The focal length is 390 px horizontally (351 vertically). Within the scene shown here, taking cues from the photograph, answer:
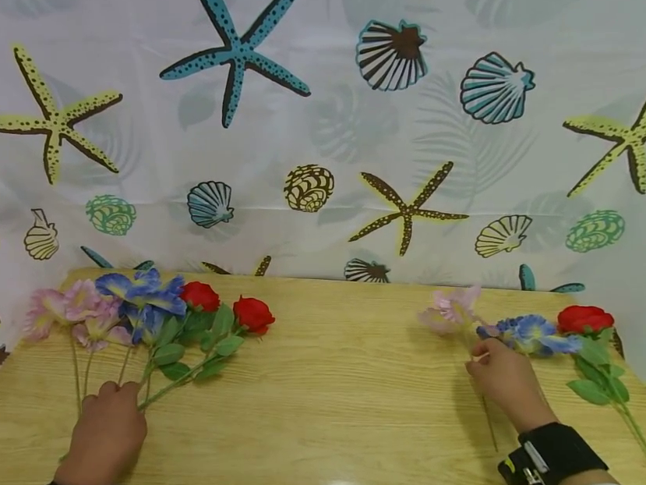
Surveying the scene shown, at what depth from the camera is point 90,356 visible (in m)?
0.568

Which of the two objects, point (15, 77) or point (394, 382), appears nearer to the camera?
point (15, 77)

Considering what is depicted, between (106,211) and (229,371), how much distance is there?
0.371 m

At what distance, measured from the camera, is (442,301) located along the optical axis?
23.67 inches

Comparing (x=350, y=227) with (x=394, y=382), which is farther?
(x=350, y=227)

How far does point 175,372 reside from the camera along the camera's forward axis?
57.2 cm

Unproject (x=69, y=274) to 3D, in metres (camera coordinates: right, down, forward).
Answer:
(-0.498, 0.071, 0.719)

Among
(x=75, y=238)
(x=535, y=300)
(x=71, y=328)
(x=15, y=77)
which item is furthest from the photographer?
(x=535, y=300)

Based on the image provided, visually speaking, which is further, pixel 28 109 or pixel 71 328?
pixel 71 328

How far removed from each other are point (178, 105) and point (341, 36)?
0.798ft

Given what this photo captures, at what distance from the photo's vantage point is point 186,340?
2.061 ft

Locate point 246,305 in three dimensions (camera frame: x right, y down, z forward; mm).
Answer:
(-126, 115, 632)

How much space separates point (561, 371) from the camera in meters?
0.665

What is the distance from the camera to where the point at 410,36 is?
50.7cm

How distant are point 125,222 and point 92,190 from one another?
0.283 ft

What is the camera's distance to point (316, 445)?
513 mm

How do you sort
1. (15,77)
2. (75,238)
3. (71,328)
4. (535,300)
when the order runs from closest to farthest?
1. (15,77)
2. (71,328)
3. (75,238)
4. (535,300)

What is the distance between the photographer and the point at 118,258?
2.416ft

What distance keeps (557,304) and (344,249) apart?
16.62 inches

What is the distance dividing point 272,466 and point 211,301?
11.59 inches

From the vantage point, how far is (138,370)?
57.5cm

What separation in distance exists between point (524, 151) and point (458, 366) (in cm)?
38.4

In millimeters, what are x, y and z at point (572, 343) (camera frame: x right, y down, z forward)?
(387, 177, 662)
